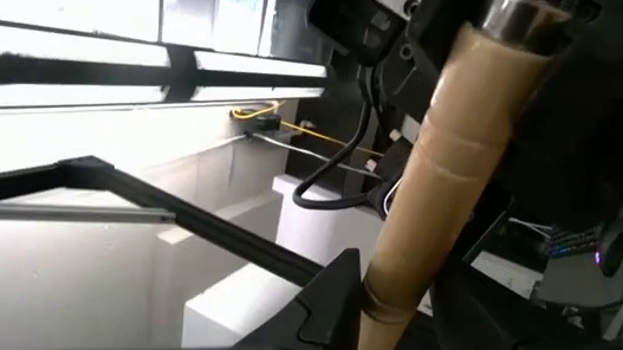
Relative to the gripper's fingertips, the wooden handle near (x=490, y=75) is positioned 12 mm to the right, 52 mm up and 24 mm back.
